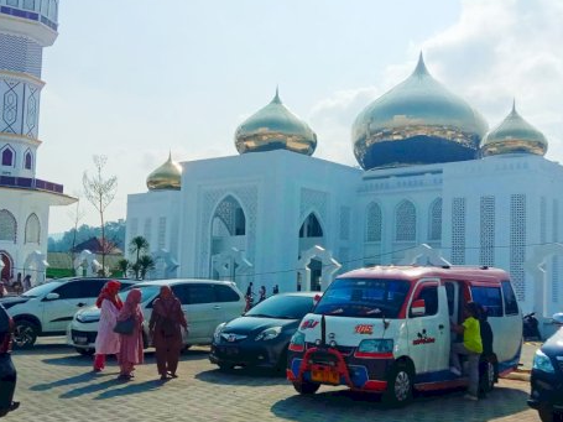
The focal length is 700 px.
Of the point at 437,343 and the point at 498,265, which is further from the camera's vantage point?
the point at 498,265

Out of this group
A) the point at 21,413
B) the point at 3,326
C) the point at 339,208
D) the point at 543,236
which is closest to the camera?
the point at 3,326

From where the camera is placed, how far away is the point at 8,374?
18.5ft

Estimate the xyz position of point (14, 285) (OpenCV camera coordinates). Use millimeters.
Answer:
(-10952, 3056, 28921)

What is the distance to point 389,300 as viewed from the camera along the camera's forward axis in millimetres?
8718

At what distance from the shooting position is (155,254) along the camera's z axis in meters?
31.9

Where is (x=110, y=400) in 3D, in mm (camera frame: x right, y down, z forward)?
(-2039, 2264, 8360)

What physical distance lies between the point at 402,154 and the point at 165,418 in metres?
26.4

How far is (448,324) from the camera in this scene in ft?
30.6

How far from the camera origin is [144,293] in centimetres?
1346

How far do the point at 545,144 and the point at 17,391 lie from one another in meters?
26.4

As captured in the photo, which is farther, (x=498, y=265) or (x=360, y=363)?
(x=498, y=265)

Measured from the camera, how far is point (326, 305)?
9119 millimetres

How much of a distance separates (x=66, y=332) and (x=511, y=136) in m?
21.6

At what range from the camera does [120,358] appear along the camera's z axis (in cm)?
1018

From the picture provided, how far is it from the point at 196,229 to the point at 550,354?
2556 centimetres

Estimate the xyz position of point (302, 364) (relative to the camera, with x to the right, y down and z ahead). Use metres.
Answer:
(0.26, 1.87, 8.49)

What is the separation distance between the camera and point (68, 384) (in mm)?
9507

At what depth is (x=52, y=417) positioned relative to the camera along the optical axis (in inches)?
284

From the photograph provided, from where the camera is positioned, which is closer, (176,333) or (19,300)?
(176,333)

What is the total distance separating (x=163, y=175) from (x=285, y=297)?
1095 inches

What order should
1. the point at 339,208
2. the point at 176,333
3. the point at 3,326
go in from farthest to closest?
the point at 339,208 → the point at 176,333 → the point at 3,326

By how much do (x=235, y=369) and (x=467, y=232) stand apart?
16813 millimetres
